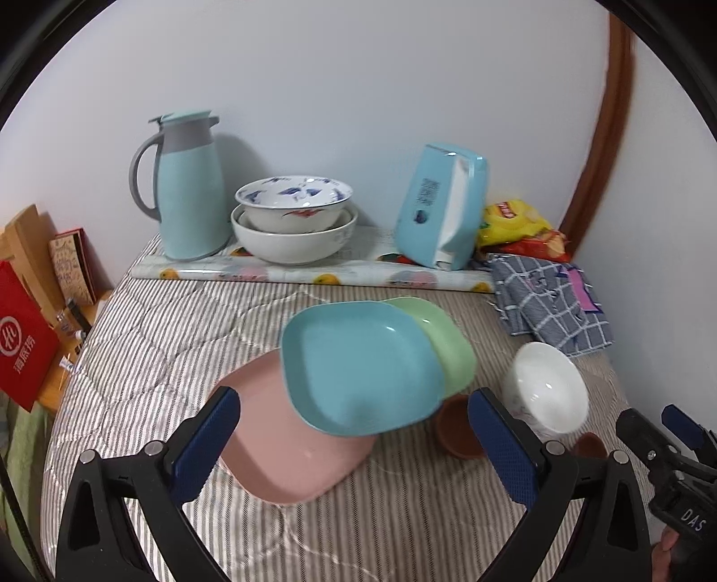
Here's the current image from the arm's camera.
At what distance from the camera does point 434,344 appear?
A: 33.6 cm B: 49.9 cm
A
At what distance from the camera does point 334,385 appear?
A: 25.0 cm B: 49.8 cm C: 99.2 cm
A
At what distance from the camera does point 559,401 appear?
A: 53.3 cm B: 26.1 cm
B
At what distance from the camera does point 469,135 appear?
A: 19.9 cm B: 42.2 cm C: 89.2 cm
B
At what distance from the camera does point 133,213 appear?
A: 95.2 cm B: 453.2 cm C: 207.7 cm D: 43.6 cm
D
At what distance from the camera does point 332,389 appear?
A: 10.5 cm B: 16.1 cm C: 6.8 cm D: 24.7 cm
D
What distance is point 469,238 from the camera at?
A: 34.9 cm B: 10.2 cm C: 18.8 cm
A
